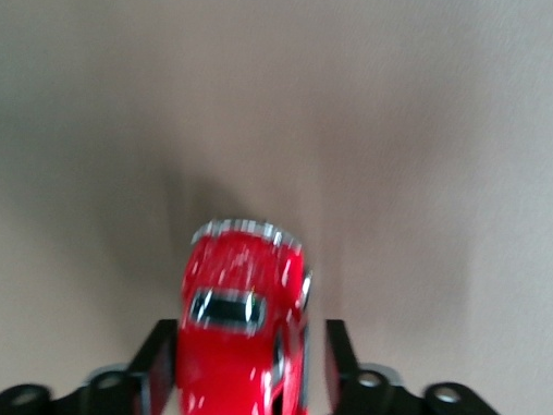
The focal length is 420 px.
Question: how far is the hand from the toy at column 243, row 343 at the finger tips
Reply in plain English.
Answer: 0.040m in a straight line.

